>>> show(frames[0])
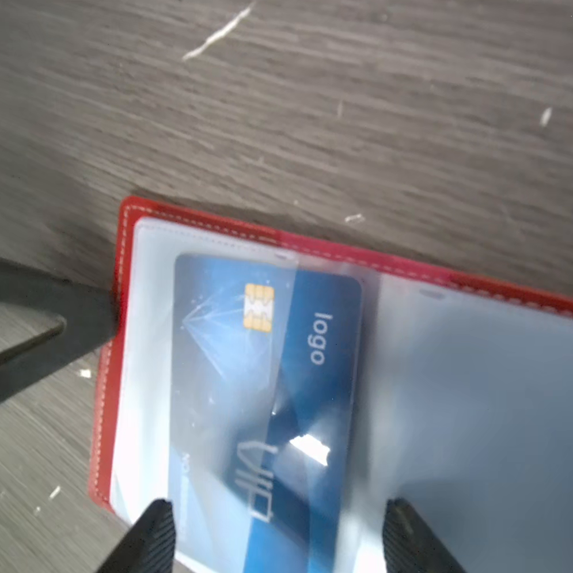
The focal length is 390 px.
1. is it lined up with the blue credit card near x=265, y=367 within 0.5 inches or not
no
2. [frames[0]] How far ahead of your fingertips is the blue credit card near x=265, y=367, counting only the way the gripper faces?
Looking down the gripper's axis, the fingertips are behind the blue credit card near x=265, y=367 by 0.8 inches.
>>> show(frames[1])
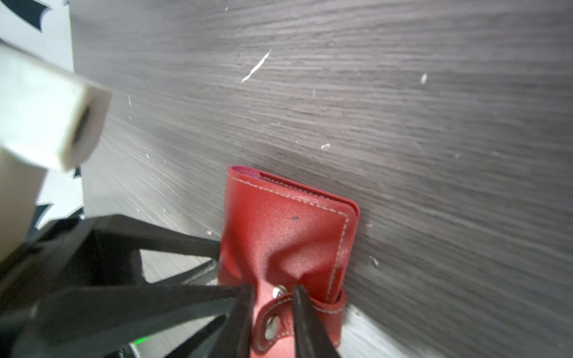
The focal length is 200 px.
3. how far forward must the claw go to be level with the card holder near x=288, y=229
The card holder near x=288, y=229 lies ahead of the gripper tips, along the gripper axis, by 0.3 inches.
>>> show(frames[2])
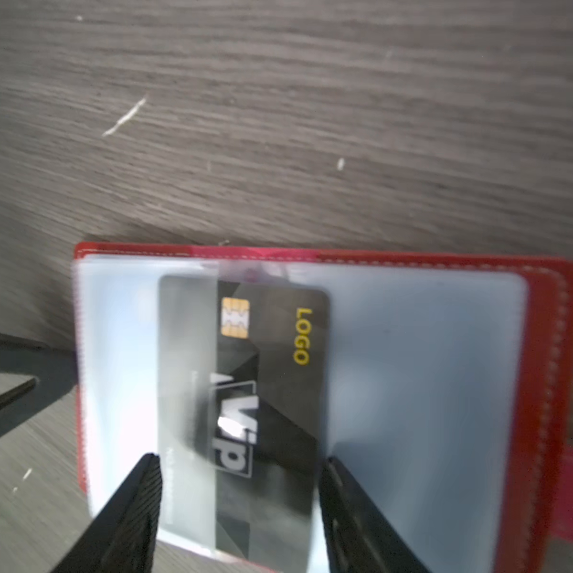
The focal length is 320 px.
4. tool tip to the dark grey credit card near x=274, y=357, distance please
Measured at the fingertips, my distance to the dark grey credit card near x=274, y=357 is 1.3 inches.
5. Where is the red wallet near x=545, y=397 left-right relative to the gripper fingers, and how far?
The lateral shift required before the jaws line up with the red wallet near x=545, y=397 is 2.7 inches right.
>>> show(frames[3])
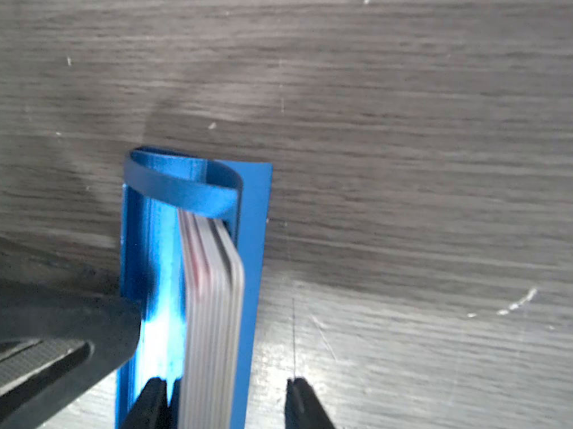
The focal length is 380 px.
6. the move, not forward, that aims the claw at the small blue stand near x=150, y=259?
Getting the TCP in line with the small blue stand near x=150, y=259 takes 1.1 inches left and 0.6 inches up.
